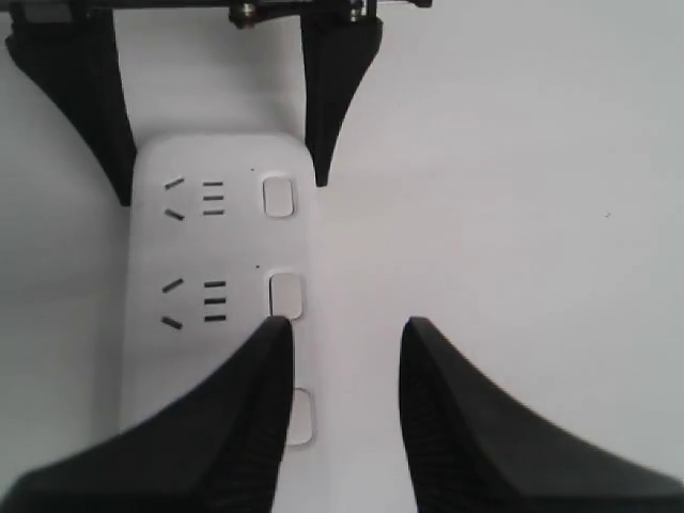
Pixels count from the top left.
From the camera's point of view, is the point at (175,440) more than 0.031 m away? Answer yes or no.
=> Yes.
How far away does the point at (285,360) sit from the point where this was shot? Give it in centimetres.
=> Roughly 10.7 cm from the viewpoint.
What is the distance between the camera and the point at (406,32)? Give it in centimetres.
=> Somewhere near 28.6 cm.
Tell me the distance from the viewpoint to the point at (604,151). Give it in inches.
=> Looks like 10.8 in.
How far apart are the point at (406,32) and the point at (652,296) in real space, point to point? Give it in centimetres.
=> Estimated: 18.0 cm.
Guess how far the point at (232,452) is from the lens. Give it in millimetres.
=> The depth is 63 mm.
